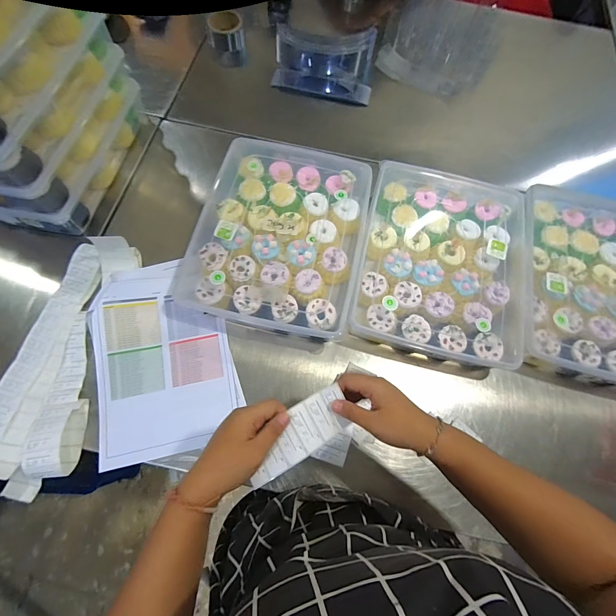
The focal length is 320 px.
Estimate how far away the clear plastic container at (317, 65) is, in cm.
82.0
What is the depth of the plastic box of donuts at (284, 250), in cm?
59.9
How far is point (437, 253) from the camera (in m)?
0.565
